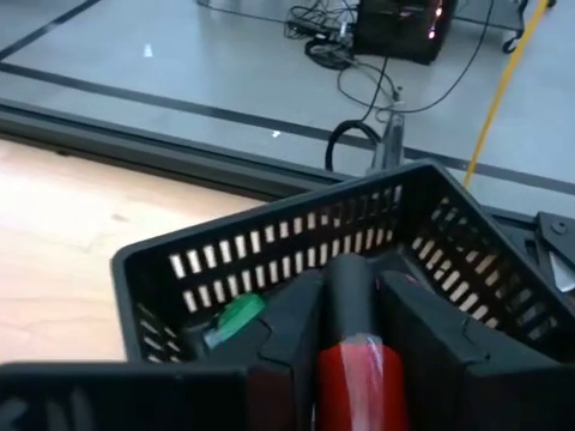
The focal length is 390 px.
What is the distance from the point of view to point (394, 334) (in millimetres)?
86

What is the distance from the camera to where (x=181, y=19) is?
2.367m

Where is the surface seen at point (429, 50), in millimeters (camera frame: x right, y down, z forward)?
(770, -893, 2054)

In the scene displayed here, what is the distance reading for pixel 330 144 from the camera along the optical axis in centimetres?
141.2

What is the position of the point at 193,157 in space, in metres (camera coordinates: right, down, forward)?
(-0.059, -0.036, 0.248)

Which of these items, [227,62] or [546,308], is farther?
[227,62]

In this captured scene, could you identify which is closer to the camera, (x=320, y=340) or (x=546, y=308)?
(x=320, y=340)

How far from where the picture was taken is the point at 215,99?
184.6 cm

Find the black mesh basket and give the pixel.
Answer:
(284, 259)

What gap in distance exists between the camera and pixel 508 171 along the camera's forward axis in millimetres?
1537

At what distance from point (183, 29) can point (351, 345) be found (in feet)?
8.375

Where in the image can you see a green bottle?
(237, 317)

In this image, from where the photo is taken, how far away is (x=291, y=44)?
2204 millimetres

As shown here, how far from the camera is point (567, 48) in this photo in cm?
228.7

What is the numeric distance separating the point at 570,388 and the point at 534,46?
2.893 meters

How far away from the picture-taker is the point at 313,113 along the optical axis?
1783 mm

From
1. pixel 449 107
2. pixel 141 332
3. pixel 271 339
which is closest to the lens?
pixel 271 339

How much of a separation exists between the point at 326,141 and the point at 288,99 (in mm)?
346

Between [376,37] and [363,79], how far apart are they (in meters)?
0.302
